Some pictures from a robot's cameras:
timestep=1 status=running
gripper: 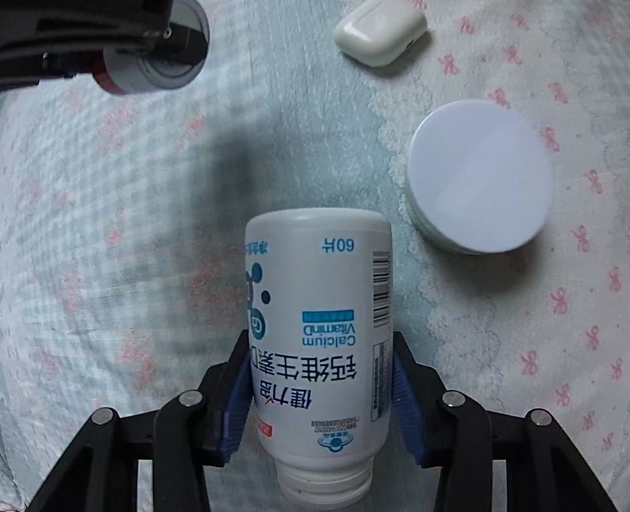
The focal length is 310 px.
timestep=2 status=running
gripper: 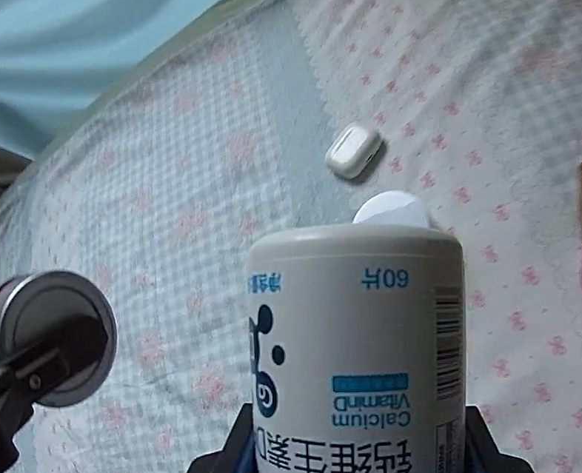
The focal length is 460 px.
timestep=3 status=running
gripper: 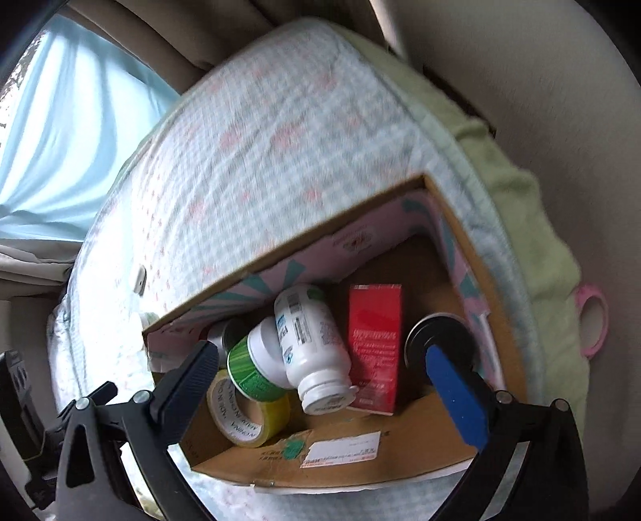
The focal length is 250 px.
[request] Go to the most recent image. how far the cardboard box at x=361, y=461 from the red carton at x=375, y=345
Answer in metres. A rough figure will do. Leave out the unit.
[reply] 0.09
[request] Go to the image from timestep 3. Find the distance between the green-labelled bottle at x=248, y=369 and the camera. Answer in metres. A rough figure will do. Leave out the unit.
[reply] 0.19
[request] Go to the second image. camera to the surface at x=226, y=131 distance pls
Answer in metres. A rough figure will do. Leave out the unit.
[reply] 0.57
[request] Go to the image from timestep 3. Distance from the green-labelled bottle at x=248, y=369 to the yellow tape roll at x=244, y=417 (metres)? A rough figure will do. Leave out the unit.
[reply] 0.13
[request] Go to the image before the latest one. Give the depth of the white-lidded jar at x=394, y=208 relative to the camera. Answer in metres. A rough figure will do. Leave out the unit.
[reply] 0.37
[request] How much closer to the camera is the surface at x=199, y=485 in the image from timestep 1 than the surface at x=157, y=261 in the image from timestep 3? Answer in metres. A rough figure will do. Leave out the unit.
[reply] 0.32
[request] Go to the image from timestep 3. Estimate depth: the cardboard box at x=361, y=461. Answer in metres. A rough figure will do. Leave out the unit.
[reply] 0.13
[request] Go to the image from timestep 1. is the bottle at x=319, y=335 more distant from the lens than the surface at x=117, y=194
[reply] No.
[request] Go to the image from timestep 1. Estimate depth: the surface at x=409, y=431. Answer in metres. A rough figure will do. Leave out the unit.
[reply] 0.07
